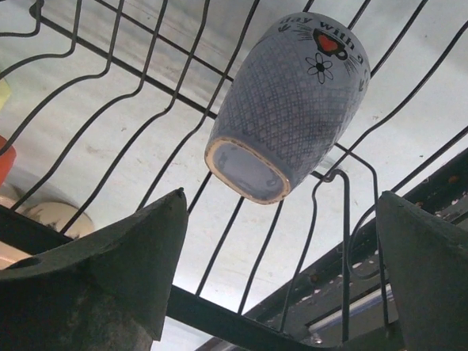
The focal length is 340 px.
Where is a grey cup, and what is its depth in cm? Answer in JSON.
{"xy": [298, 89], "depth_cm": 15.1}
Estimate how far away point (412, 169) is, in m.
0.28
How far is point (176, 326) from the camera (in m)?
0.59
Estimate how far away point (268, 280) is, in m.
0.43
